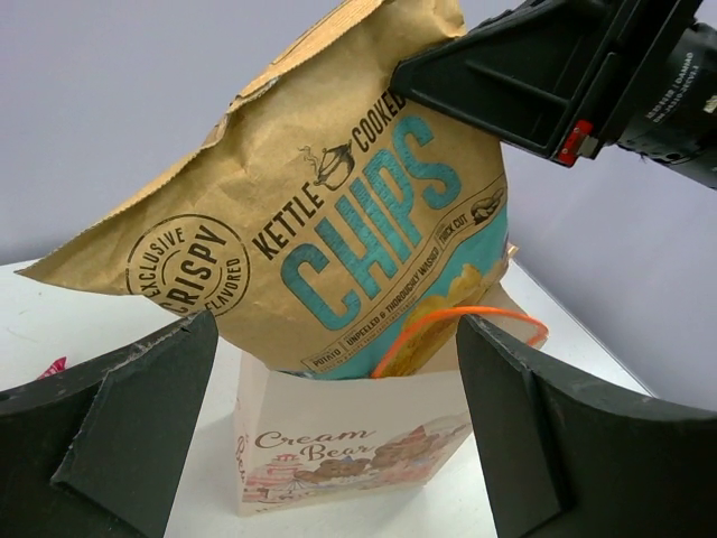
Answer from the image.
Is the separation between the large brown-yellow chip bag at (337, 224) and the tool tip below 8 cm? Yes.
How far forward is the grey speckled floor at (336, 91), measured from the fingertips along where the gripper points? Grey speckled floor not visible.
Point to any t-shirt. T-shirt not visible.
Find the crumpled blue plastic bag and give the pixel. Not in this picture.
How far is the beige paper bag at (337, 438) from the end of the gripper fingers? 20.3 cm.
